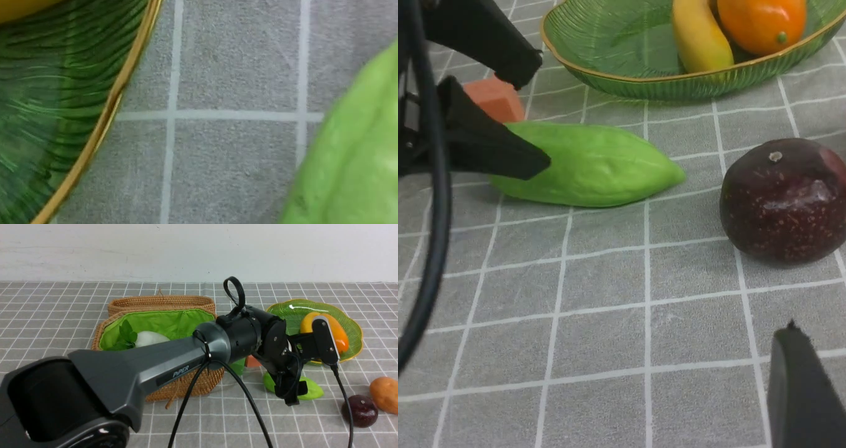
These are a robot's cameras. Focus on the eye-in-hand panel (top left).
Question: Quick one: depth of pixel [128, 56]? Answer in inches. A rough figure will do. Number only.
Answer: 8

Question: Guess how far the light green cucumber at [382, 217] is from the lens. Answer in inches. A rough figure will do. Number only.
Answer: 6

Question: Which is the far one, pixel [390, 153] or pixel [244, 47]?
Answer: pixel [244, 47]

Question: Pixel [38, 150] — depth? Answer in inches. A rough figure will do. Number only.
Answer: 8

